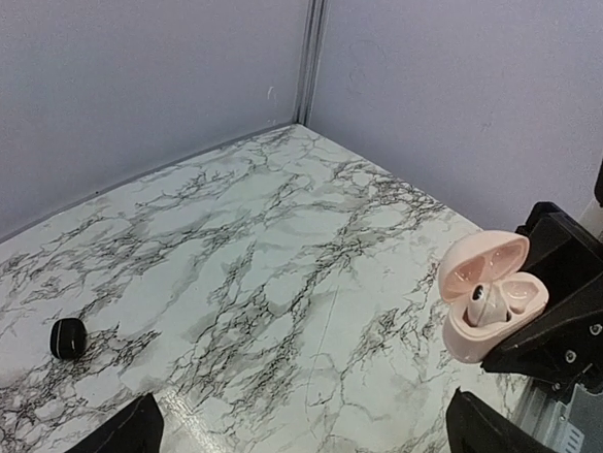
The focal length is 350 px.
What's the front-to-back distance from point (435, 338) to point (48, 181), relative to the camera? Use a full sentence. Point (48, 181) is farther from the camera than point (435, 338) by 7.8cm.
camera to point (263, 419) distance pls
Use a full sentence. Seen from the camera, point (263, 419) lies at a depth of 31.8cm.
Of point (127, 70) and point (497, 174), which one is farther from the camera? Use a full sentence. Between point (497, 174) and point (127, 70), the one lying at greater depth is point (497, 174).
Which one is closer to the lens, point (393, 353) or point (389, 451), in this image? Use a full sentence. Comparing point (393, 353) and point (389, 451), the smaller distance from the camera belongs to point (389, 451).
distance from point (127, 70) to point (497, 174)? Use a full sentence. Point (497, 174) lies at a distance from point (127, 70) of about 71.0cm.
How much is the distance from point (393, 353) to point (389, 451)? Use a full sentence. In the real scene, point (393, 353) and point (389, 451) are separated by 12.4cm, point to point.
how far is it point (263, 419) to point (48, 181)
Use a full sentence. A straight line from point (263, 419) to point (48, 181) would be 51.9cm long.
